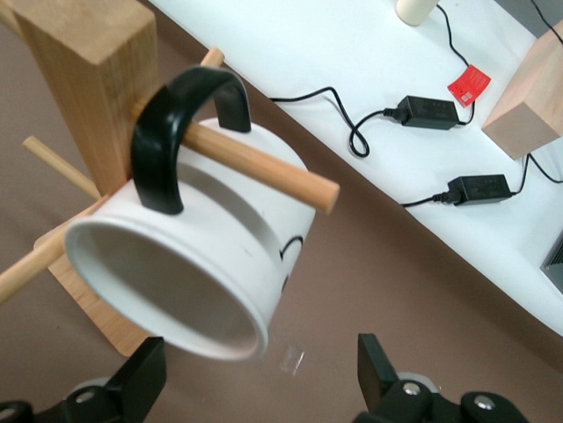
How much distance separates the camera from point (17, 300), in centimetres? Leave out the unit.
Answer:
33.9
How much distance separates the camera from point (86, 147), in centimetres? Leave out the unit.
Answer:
13.9
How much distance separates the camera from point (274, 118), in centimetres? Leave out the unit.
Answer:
50.8
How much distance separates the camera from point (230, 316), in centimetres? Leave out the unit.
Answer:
16.0
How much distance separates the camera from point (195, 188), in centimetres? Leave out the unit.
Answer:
12.6
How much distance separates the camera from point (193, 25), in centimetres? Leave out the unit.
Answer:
52.5
